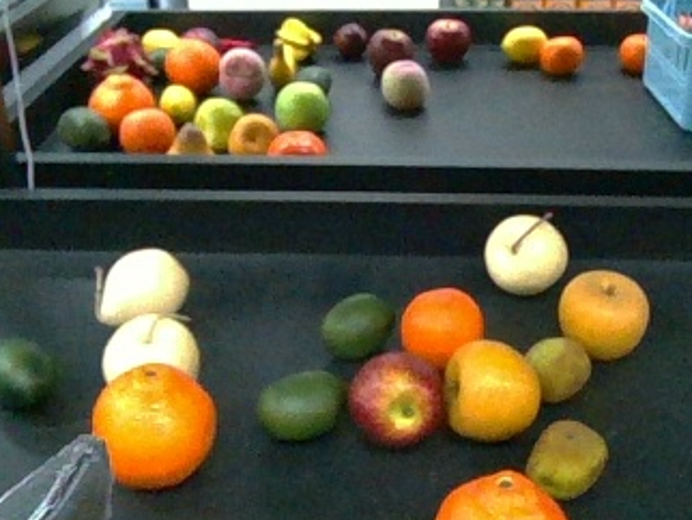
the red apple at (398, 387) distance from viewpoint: 69.6 cm
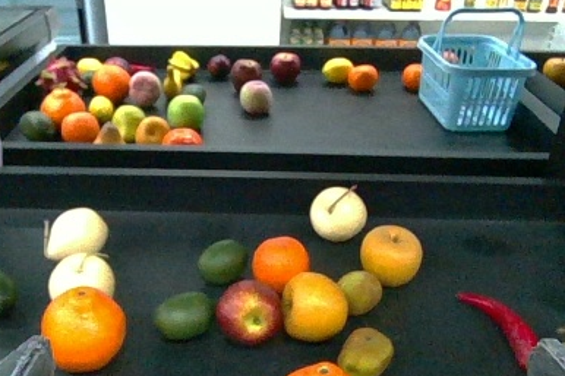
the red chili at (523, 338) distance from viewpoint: 68.8 cm
